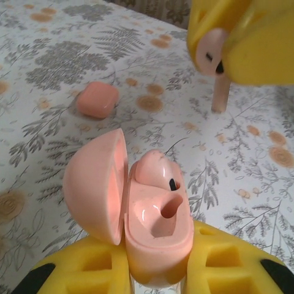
Distance of the pink charging case near (152, 211) from the lens?
[1] 2.8 centimetres
[2] 7.6 centimetres
[3] 1.7 centimetres
[4] 4.6 centimetres
[2]
Depth reading at the small pink rounded block near (96, 100)?
[1] 61.8 centimetres
[2] 30.1 centimetres
[2]
Tell me how far into the scene the socket near (170, 208) sits, measured from the camera.
[1] 4.2 centimetres
[2] 15.6 centimetres
[3] 30.1 centimetres
[4] 8.1 centimetres
[4]
depth of the spot at (148, 14)
[1] 193.0 centimetres
[2] 66.1 centimetres
[3] 112.9 centimetres
[2]
From the camera's viewpoint, is the spot at (87, 100) closer in than the spot at (253, 54)?
[1] No
[2] Yes
[1]
